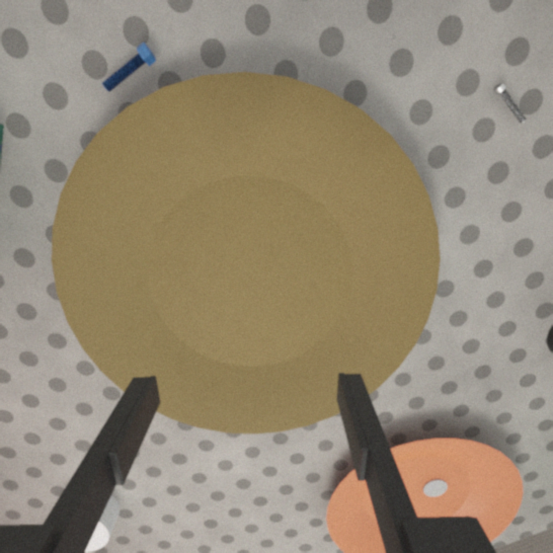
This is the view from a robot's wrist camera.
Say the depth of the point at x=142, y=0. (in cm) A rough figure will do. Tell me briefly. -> 18 cm from the camera.
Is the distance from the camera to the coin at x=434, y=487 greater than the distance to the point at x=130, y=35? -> yes
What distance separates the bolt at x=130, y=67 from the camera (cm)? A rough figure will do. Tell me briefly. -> I'd say 18 cm.
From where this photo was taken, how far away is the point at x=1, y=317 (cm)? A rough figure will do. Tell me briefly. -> That's 25 cm.
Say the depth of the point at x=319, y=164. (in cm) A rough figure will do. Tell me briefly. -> Roughly 20 cm from the viewpoint.
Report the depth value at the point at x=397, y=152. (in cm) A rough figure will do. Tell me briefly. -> That's 19 cm.
